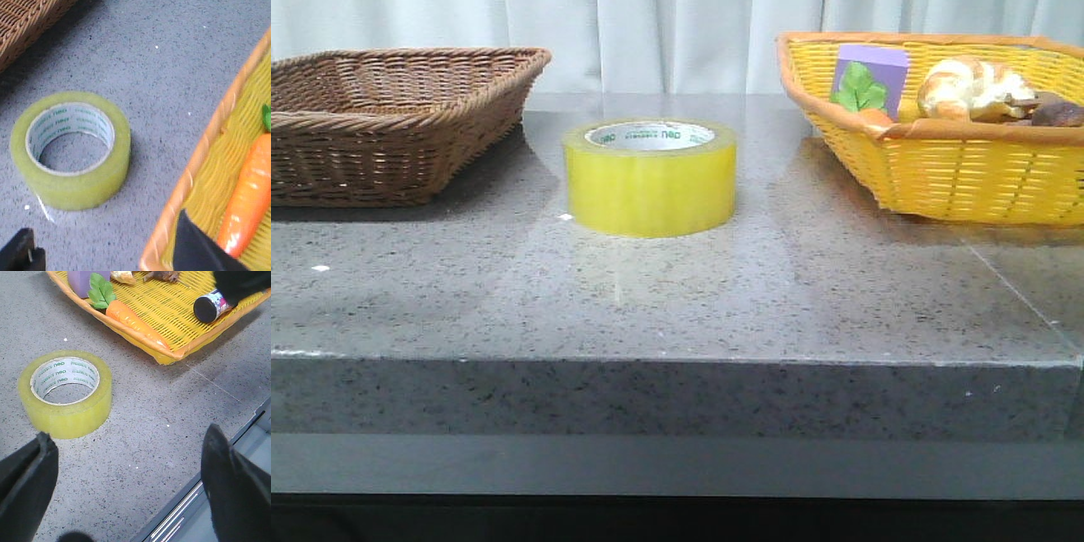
How far ahead of your fingertips is the toy carrot located at (256, 180), counting only the way the gripper faces? Tell me briefly.

Roughly 0.178 meters ahead of the tips.

Would the gripper have to move left or right to meet the toy carrot located at (256, 180)? Tell me briefly.

Confirmed: right.

